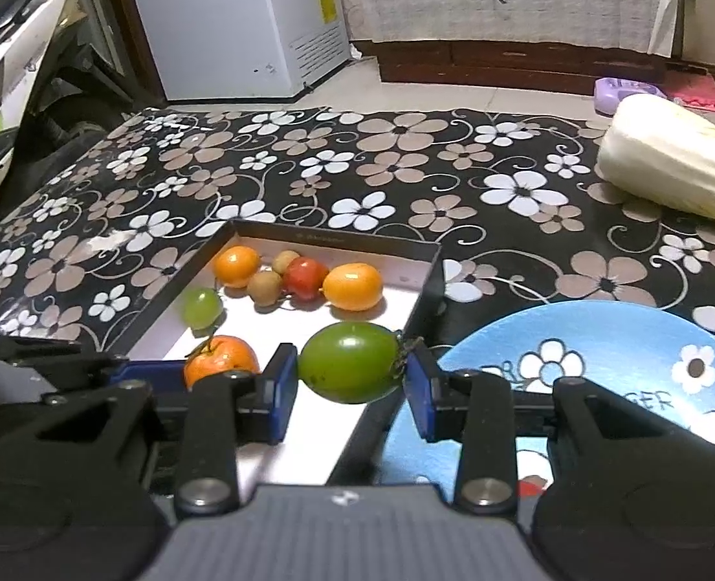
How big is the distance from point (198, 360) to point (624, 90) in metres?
1.607

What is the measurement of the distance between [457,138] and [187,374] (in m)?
0.381

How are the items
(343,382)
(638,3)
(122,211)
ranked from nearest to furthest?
(343,382) < (122,211) < (638,3)

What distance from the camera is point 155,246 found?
43.4 cm

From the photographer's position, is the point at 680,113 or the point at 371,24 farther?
the point at 371,24

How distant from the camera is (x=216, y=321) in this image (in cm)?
34.0

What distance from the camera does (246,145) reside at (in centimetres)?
56.4

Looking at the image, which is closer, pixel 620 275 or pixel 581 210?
pixel 620 275

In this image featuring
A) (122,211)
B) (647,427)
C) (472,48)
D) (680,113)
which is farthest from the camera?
(472,48)

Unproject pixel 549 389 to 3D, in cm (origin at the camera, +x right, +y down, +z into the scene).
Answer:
(10.6, 5.7, 24.9)

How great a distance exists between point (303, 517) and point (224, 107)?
2.175 meters

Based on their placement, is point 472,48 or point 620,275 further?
point 472,48

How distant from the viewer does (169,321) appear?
0.323 meters

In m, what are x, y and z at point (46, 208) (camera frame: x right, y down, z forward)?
(-0.426, -0.101, 0.552)

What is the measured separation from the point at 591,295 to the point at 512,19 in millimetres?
1524

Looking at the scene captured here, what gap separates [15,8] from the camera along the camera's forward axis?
813 mm

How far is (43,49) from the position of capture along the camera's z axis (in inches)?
36.47

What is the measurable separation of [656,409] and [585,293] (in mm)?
103

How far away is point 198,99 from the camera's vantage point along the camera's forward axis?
6.781ft

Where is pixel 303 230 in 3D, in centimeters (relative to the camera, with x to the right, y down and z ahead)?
(-3.8, -4.2, 33.8)

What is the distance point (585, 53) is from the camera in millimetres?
1391

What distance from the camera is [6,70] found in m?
0.835

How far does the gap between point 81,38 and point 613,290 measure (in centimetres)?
149.1
